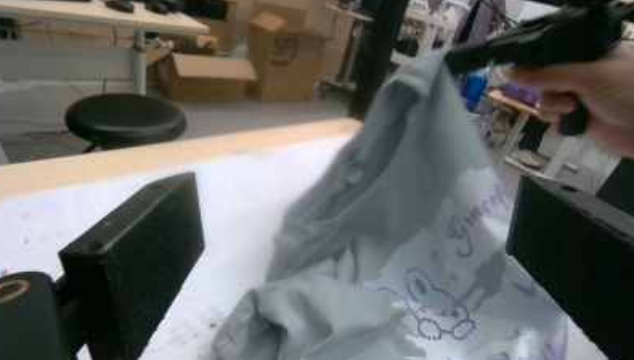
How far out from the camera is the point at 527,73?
29.2 centimetres

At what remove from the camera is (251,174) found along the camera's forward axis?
1.438ft

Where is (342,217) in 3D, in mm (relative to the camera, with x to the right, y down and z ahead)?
(22, 32, 292)

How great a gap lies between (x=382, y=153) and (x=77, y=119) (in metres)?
0.944

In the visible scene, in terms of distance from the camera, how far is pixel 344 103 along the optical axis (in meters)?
3.085

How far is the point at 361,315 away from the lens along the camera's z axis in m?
0.229

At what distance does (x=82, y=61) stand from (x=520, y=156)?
9.988ft

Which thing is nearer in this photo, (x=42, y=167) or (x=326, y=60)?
(x=42, y=167)

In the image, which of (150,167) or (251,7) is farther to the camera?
(251,7)

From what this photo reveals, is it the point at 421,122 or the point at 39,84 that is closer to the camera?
the point at 421,122

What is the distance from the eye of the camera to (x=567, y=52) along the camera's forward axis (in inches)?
10.97

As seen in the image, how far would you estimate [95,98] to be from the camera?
3.400 feet

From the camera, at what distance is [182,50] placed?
2.249m

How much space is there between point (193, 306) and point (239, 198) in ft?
0.489

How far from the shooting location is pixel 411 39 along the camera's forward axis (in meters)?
3.362

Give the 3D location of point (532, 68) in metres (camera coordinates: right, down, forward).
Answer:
(0.182, -0.094, 0.290)

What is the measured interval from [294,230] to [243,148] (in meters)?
0.271
